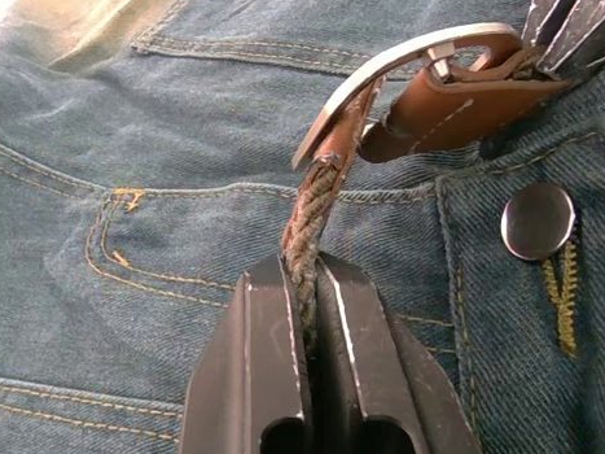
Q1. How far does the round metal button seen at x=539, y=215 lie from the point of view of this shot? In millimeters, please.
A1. 98

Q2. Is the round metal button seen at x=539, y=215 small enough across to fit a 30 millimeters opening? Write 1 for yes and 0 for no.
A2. 1

